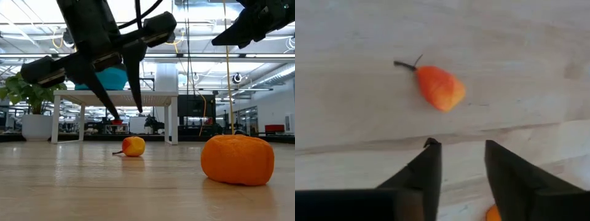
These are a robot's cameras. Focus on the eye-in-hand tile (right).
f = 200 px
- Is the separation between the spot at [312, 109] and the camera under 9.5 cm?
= Nope.
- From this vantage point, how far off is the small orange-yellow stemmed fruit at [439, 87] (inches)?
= 4.9
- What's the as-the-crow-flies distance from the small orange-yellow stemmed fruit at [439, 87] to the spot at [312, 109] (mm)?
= 78
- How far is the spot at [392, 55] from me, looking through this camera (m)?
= 0.130
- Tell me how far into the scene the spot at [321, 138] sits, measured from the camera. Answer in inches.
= 4.9
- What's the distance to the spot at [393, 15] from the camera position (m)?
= 0.125
